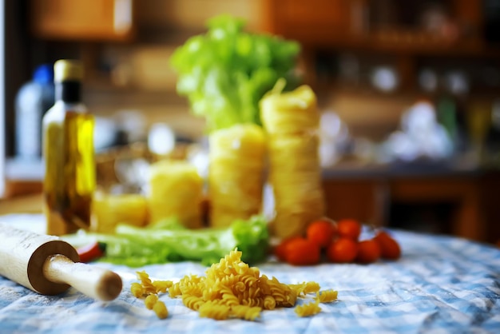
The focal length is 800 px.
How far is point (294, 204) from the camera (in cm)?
119.3
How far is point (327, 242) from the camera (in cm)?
112.4
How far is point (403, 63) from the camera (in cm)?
278.1
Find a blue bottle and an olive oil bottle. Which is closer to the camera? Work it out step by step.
Blue bottle: at (33, 112), depth ≈ 208.2 cm
Olive oil bottle: at (69, 154), depth ≈ 117.9 cm
Compare the depths: 117.9 < 208.2
Closer: olive oil bottle
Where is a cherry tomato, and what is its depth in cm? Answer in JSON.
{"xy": [303, 252], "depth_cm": 108.5}
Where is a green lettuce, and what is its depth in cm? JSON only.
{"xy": [180, 243], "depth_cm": 108.6}
